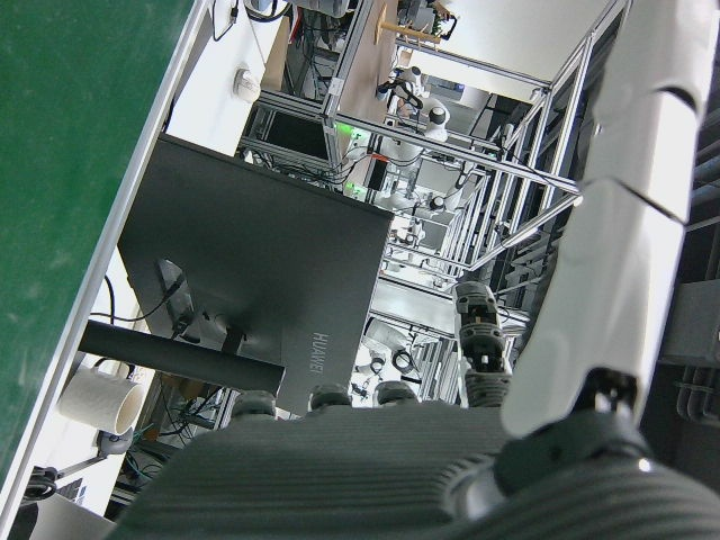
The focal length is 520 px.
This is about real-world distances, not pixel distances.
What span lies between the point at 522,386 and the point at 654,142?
41 mm

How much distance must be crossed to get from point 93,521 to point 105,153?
70.6 cm

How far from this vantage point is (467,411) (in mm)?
106

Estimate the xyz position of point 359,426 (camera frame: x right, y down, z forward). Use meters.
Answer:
(0.000, 0.029, 0.100)

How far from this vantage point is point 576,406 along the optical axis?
0.07 meters

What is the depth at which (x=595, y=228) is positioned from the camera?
0.08m

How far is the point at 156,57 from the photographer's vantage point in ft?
0.84

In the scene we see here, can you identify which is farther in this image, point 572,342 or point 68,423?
point 68,423

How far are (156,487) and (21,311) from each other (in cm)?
17.3

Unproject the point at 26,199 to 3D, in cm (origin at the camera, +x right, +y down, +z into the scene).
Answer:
(-13.3, -2.9, 20.7)

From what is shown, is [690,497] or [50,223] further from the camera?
[50,223]

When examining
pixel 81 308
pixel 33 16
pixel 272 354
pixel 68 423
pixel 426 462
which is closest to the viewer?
pixel 426 462

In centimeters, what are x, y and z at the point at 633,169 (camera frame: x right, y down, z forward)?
(4.0, -1.5, 7.6)

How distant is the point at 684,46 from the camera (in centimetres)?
8.0

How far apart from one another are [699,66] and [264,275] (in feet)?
1.69

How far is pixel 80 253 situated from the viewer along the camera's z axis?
0.804 feet

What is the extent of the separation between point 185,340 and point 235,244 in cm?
27.7

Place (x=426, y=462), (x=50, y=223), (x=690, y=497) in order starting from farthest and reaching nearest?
(x=50, y=223) > (x=426, y=462) > (x=690, y=497)

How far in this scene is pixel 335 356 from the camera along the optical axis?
0.67 metres

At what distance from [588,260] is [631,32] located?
0.04 metres

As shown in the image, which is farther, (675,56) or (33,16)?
(33,16)

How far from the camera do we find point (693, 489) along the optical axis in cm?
6.4

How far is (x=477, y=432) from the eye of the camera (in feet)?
0.32
